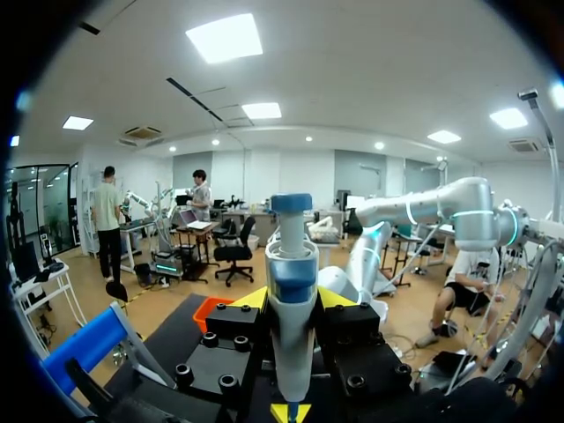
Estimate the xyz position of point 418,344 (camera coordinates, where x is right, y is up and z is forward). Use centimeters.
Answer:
(113.6, -110.8, 111.4)

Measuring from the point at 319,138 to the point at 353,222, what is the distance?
6.987 ft

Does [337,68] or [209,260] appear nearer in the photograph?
[337,68]

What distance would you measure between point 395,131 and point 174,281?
4880 millimetres

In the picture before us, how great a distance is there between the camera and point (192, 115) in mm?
2592

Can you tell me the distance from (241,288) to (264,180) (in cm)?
351.6

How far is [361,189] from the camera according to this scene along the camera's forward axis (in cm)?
527.9

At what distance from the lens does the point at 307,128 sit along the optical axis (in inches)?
137.37

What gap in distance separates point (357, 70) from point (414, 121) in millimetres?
1766

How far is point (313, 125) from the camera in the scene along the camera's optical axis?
3484 mm

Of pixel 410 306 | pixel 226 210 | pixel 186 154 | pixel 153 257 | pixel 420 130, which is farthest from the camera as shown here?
pixel 186 154

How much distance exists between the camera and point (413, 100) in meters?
1.803

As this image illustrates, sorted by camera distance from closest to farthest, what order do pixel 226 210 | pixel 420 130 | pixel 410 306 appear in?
pixel 410 306 < pixel 420 130 < pixel 226 210

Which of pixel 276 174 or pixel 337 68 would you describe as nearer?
pixel 337 68

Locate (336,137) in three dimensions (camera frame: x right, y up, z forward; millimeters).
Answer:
(1053, 1954, 4027)

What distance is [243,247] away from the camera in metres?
2.439

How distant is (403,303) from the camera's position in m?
1.854

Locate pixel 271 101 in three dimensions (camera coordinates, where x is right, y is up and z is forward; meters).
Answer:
(-0.302, 1.831, 2.453)

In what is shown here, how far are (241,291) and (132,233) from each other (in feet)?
10.126

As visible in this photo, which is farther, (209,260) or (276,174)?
(276,174)

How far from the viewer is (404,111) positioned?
2219 millimetres

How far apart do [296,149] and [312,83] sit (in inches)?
126.55

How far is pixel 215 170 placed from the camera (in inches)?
205.60
